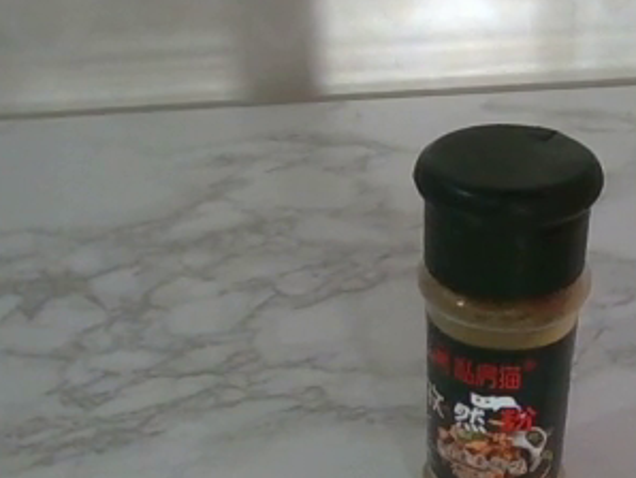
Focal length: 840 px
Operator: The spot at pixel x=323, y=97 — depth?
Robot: ~50.1 centimetres
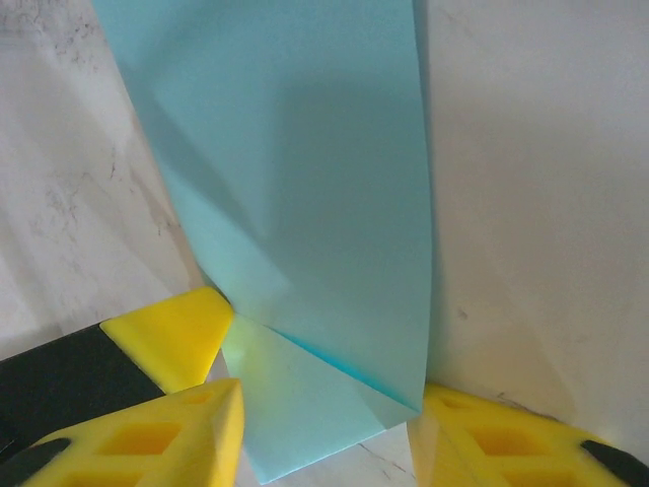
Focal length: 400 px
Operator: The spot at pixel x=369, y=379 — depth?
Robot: ~10.0 centimetres
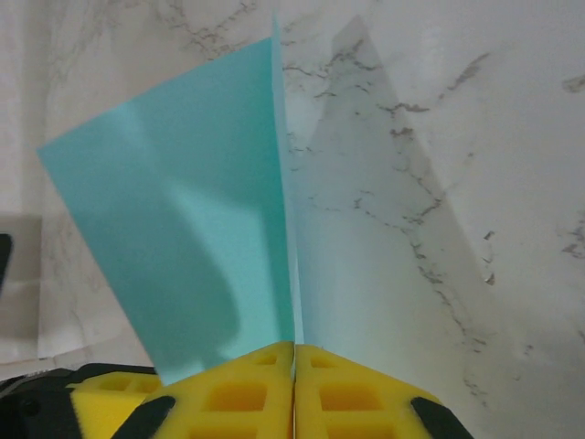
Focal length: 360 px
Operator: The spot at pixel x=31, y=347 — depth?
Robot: ~57.2 centimetres
